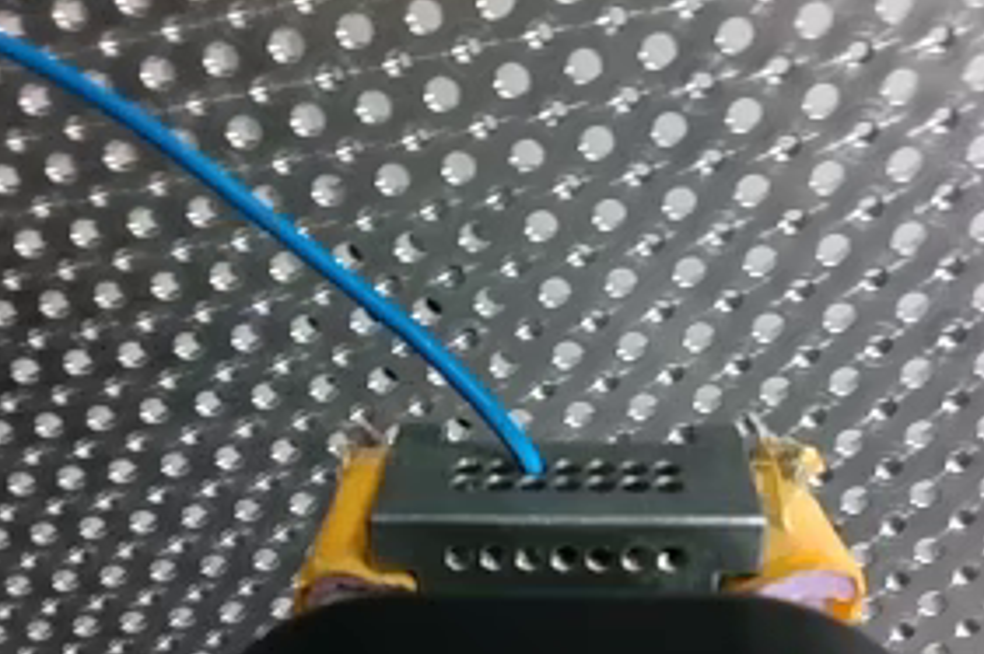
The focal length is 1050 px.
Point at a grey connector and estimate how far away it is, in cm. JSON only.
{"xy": [562, 505], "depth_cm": 11.4}
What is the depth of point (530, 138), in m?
0.297
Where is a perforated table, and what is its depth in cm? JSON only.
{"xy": [877, 253], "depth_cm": 29.7}
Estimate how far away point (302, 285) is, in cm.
32.4
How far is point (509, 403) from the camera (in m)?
0.335
